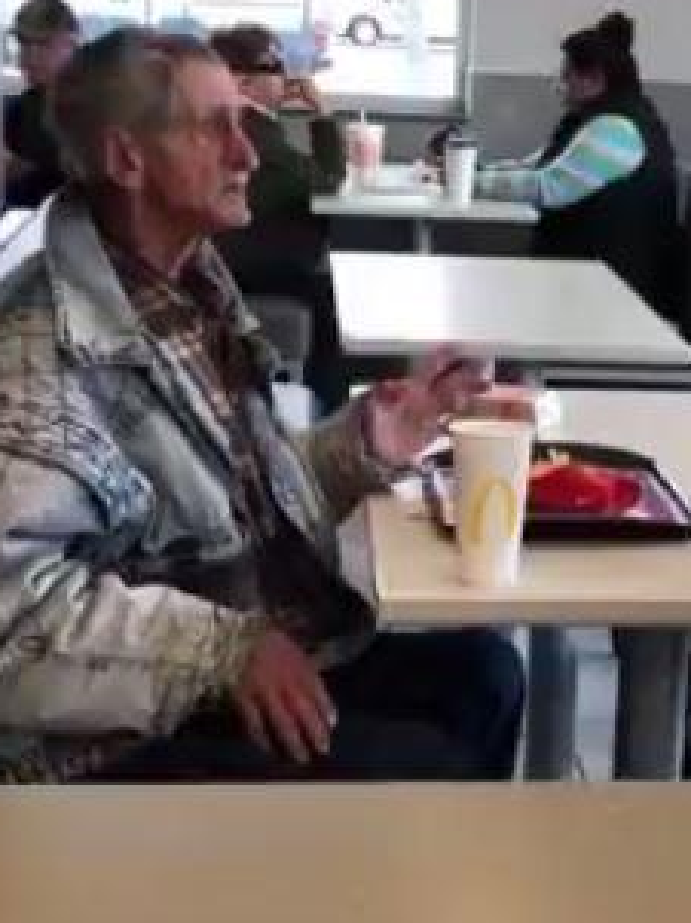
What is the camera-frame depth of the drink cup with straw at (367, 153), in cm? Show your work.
Edge pixels: (365, 119), (365, 187)
Real size across the view ≈ 18.8 cm
Size in the image = 187 − 119 = 68 px
Focal length ≈ 2190 px
Depth = focal length × real size ÷ size in the image = 2190 × 18.8 ÷ 68 = 605.5 cm
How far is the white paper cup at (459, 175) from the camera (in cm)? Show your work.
Edge pixels: (463, 143), (460, 206)
Real size across the view ≈ 16.4 cm
Size in the image = √((463 − 460)² + (206 − 143)²) = 63 px
Depth = focal length × real size ÷ size in the image = 2190 × 16.4 ÷ 63 = 570.1 cm
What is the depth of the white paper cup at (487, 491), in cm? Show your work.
Edge pixels: (493, 419), (484, 586)
Real size across the view ≈ 15.2 cm
Size in the image = √((493 − 484)² + (586 − 419)²) = 167 px
Depth = focal length × real size ÷ size in the image = 2190 × 15.2 ÷ 167 = 199.3 cm
